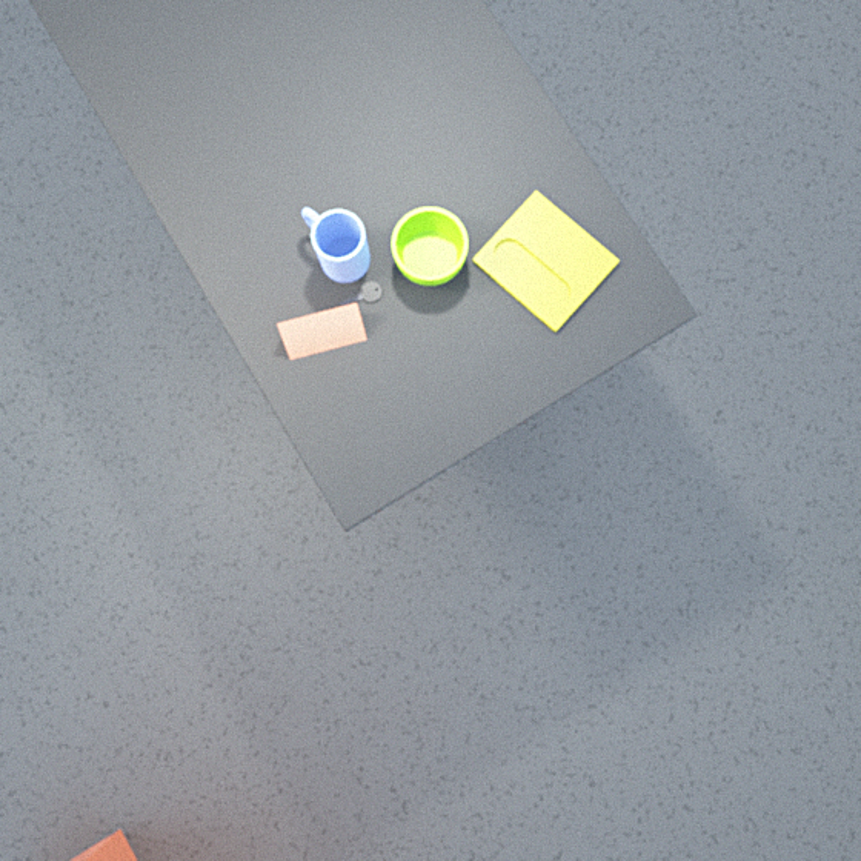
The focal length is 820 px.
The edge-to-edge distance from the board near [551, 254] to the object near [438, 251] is 17 millimetres.
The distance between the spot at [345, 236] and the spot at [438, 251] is 134 millimetres.
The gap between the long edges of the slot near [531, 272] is 44 millimetres.
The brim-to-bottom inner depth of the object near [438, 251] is 49 millimetres.
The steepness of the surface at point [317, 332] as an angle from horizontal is 51 degrees.
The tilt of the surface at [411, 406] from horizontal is 0 degrees.
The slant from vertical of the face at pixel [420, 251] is 90 degrees.
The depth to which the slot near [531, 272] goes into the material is 7 millimetres.
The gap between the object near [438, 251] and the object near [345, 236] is 34 millimetres.
